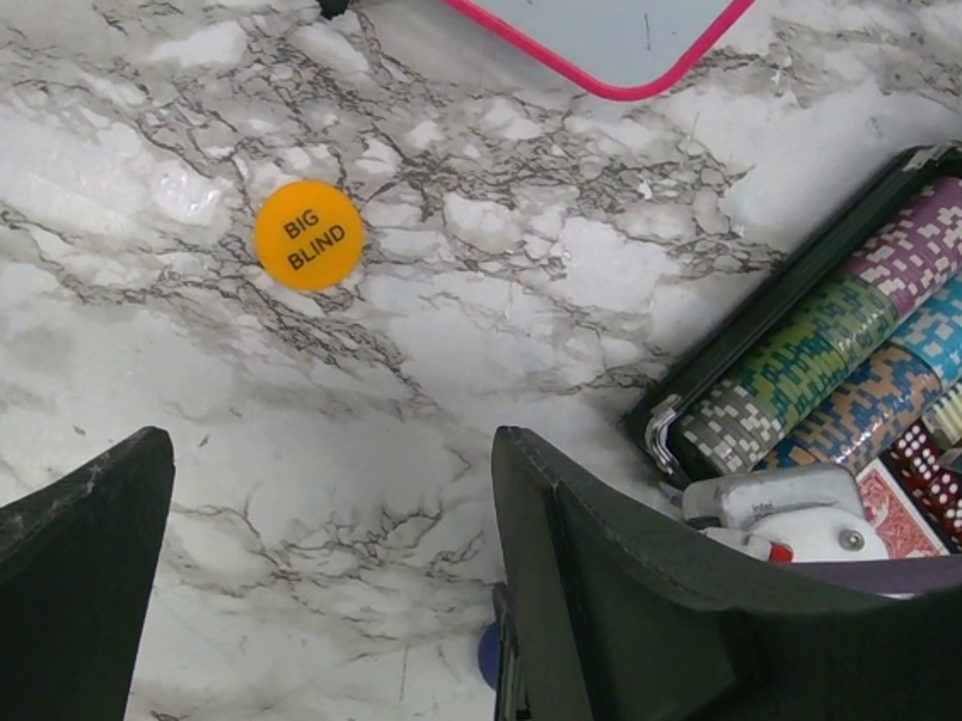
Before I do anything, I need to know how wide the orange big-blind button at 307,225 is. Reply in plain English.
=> The physical width of the orange big-blind button at 307,225 comes out to 4.8 cm.
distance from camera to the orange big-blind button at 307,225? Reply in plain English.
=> The distance from the camera to the orange big-blind button at 307,225 is 33.0 cm.
